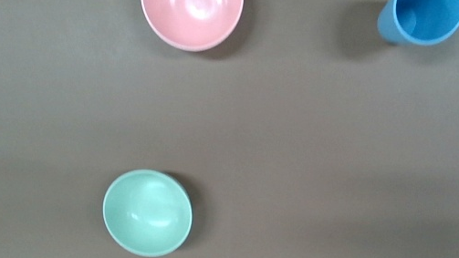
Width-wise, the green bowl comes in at 134 mm.
